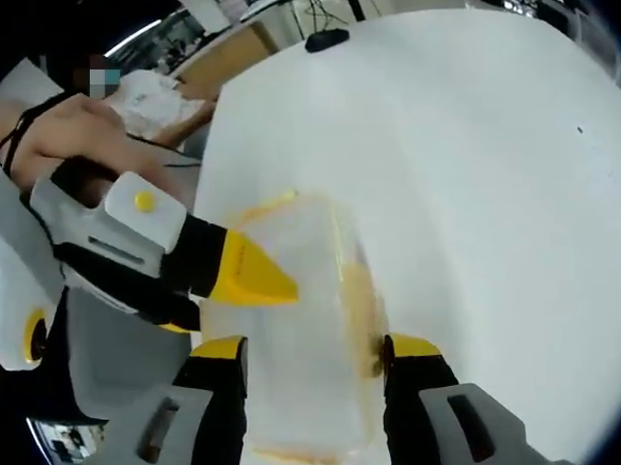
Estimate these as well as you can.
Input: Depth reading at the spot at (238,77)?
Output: 47.5cm
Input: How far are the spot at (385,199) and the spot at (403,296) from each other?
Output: 9.0cm
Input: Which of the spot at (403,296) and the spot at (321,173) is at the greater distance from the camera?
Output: the spot at (321,173)
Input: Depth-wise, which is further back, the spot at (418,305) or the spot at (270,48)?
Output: the spot at (270,48)
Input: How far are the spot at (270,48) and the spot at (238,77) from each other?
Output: 147.1cm
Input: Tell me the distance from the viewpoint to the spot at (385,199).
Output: 20.1cm
